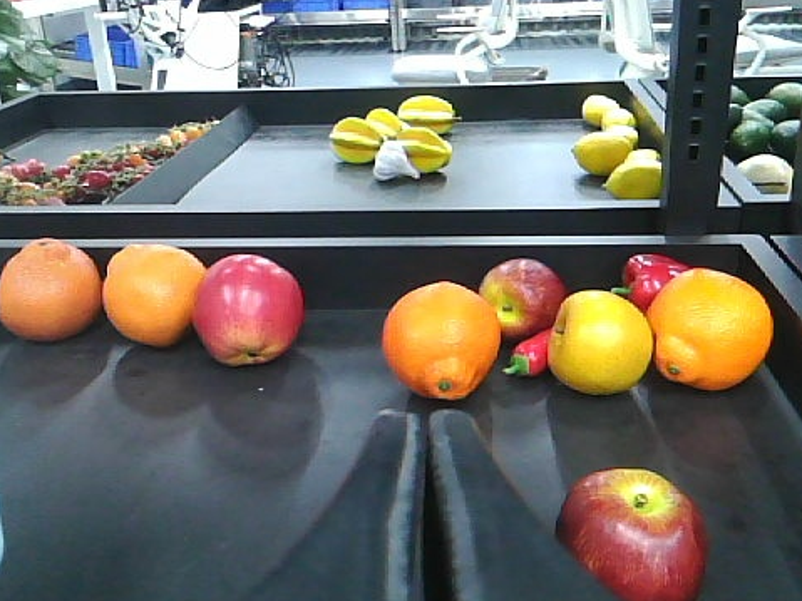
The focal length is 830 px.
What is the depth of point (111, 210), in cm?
95.4
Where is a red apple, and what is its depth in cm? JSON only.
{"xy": [248, 305], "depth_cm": 70.4}
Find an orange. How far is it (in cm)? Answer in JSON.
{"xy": [442, 330], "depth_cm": 64.0}
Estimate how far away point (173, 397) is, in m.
0.698
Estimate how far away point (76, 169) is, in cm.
128.7
